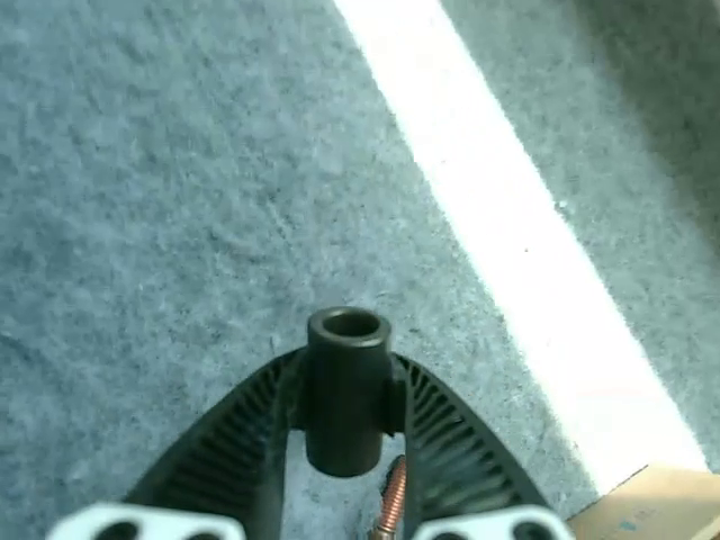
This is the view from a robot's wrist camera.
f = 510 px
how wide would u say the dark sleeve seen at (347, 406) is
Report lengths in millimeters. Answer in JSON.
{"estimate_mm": 21}
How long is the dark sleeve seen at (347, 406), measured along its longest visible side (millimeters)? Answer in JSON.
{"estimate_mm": 41}
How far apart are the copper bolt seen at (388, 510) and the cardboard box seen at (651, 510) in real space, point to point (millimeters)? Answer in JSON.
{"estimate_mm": 111}
